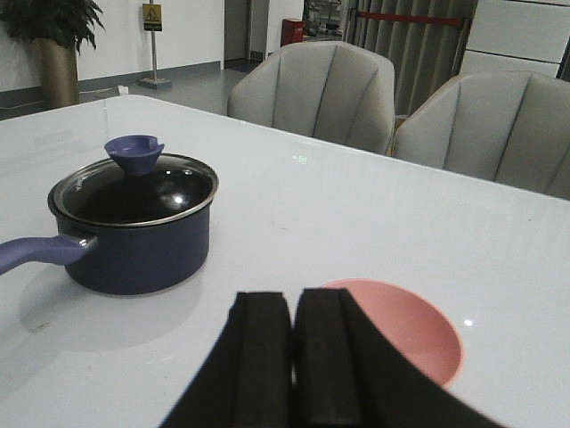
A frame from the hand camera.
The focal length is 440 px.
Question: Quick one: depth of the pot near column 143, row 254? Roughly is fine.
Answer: 0.42 m

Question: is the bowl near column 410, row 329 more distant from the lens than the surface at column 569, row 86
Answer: Nope

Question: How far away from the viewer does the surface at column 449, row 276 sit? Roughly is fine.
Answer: 0.54 m

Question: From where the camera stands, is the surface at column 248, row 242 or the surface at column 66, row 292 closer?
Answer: The surface at column 66, row 292

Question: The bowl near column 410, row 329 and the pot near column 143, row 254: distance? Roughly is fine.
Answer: 0.26 m

